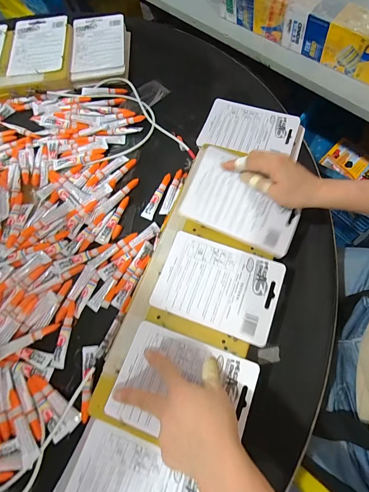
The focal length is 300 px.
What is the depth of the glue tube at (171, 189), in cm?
50.7
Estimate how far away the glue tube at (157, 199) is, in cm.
50.9
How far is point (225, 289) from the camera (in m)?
0.408
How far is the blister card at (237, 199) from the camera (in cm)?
43.0
